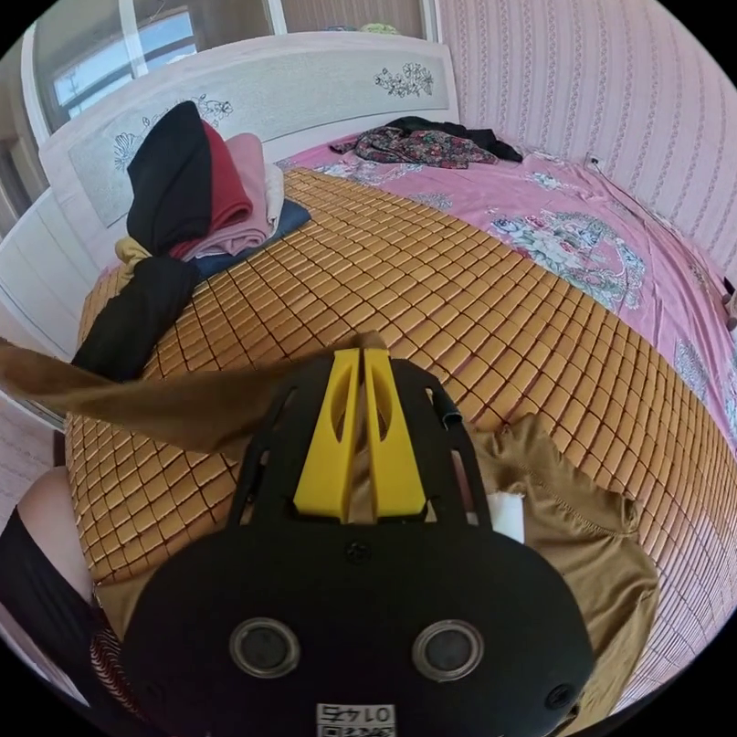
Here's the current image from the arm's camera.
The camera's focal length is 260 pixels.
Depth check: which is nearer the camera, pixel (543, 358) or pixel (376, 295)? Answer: pixel (543, 358)
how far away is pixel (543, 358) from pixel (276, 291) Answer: roughly 39.0 centimeters
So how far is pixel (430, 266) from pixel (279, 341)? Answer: roughly 25.5 centimeters
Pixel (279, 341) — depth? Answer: roughly 31.9 centimeters
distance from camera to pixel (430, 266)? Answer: roughly 37.6 centimeters
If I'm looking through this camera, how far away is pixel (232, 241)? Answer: roughly 36.6 centimeters
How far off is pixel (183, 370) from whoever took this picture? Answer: roughly 30.9 centimeters
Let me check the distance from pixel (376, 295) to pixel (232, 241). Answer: roughly 27.0 centimeters
